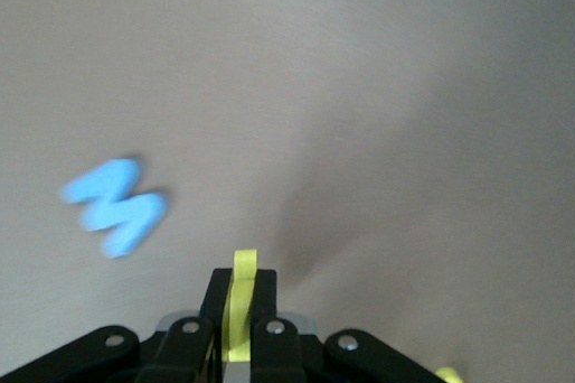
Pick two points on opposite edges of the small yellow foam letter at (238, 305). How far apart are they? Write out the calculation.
Real size: about 4.2 cm
Edge pixels: (233, 362), (243, 250)
Size in the image = sqrt((243 - 233)^2 + (362 - 250)^2) = 112 px
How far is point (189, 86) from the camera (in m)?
0.19
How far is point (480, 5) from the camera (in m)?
0.18
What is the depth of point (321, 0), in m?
0.18
